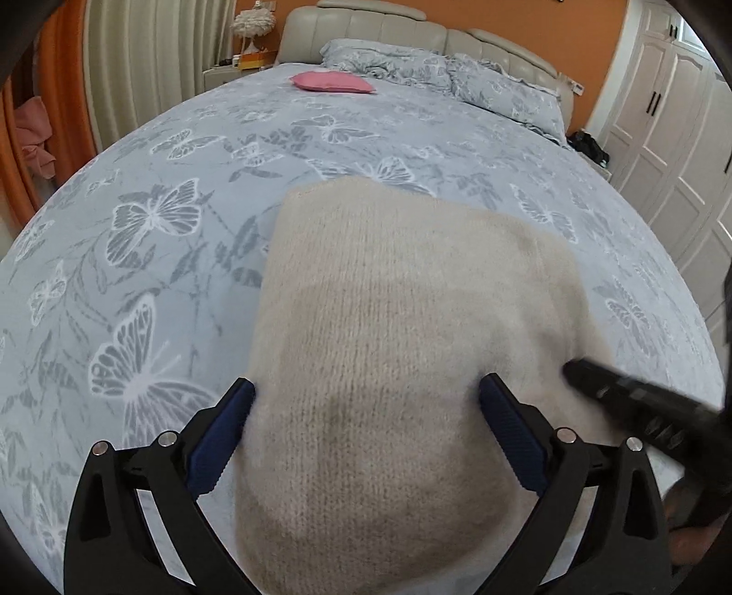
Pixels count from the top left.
Input: So how far away from us is the pillows @ (439, 73) in this picture? No need to be exact. Write numbers in words.
Output: ninety-four centimetres
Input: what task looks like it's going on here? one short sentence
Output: the gripper is handling a cream knitted garment on a bed, maybe to fold it.
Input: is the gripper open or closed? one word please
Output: open
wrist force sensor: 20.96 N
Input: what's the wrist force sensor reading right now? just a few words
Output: 20.96 N
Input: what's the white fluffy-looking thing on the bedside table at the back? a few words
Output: a small table lamp
